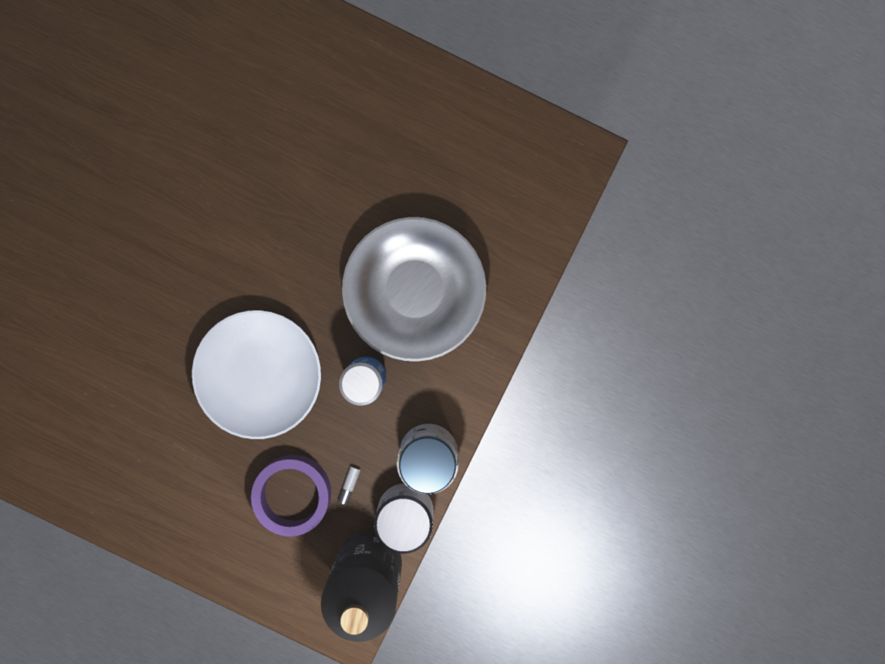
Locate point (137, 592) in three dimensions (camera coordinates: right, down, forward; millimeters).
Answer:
(-595, 507, 2701)

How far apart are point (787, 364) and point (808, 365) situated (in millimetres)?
41

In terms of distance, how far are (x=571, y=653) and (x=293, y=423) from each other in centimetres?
112.5

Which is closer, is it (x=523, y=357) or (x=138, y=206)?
(x=138, y=206)

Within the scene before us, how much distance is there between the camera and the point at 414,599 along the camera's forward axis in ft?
8.863

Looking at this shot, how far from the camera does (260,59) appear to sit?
1821mm

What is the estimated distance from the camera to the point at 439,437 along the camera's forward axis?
1728 mm

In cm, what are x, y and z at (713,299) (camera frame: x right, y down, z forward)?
(52.4, -6.4, 267.7)

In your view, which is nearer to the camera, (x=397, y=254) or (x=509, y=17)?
(x=397, y=254)

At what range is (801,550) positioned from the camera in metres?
2.697

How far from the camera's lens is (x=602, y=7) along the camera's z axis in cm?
265.5

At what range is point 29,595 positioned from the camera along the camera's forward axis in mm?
2702

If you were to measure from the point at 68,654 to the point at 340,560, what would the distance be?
122.8 cm

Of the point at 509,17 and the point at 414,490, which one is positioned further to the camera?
the point at 509,17

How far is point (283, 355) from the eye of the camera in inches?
72.14

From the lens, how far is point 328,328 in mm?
1835

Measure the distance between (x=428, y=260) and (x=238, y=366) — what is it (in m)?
0.288
